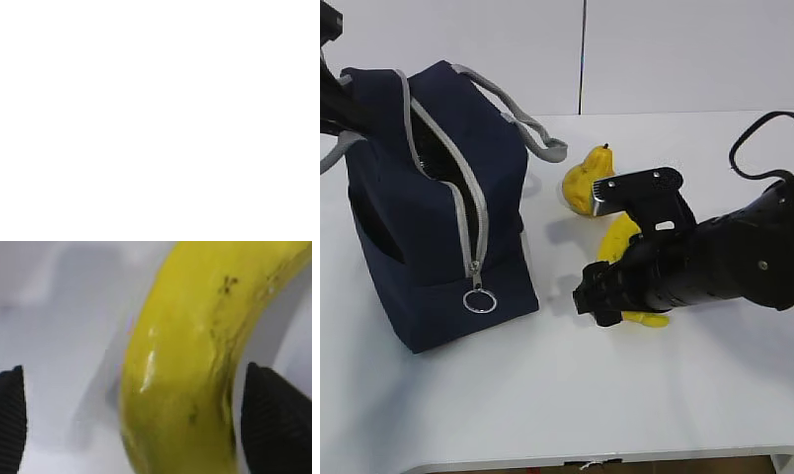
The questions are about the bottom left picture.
Q: Operator question: how far should I jog the arm left/right and up/down to center on the banana near column 224, row 339?
A: Right: 0.025 meters, then up: 0.017 meters
